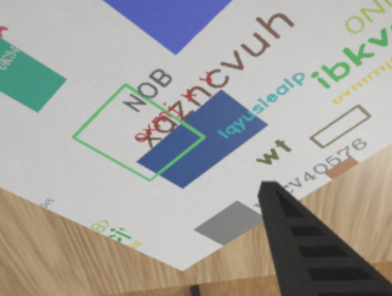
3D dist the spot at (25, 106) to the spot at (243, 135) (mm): 106
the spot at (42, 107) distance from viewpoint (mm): 191
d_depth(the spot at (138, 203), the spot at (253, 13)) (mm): 72
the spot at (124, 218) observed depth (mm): 255
